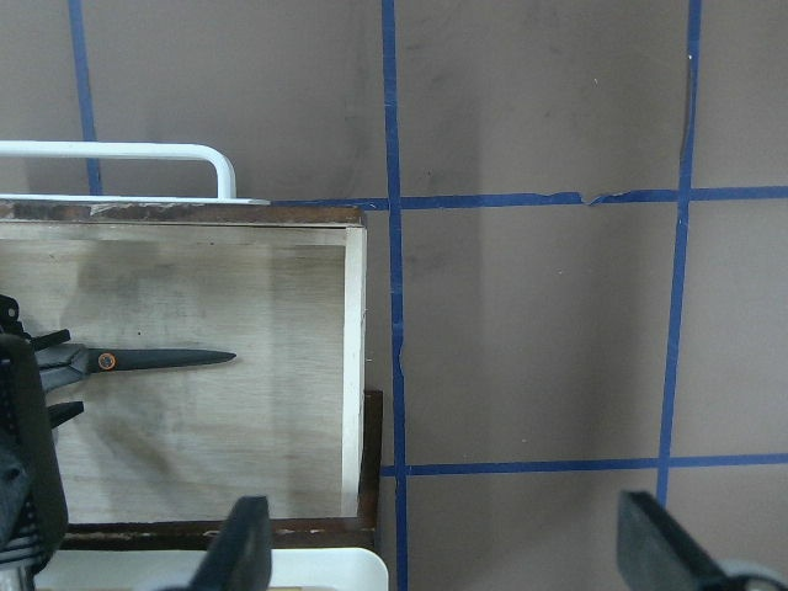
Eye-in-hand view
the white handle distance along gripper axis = 16.7 cm.
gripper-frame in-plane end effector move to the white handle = Left 16.3 cm / up 12.4 cm.
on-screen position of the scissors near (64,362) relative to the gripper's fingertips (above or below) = Above.
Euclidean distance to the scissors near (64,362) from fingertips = 28.6 cm.
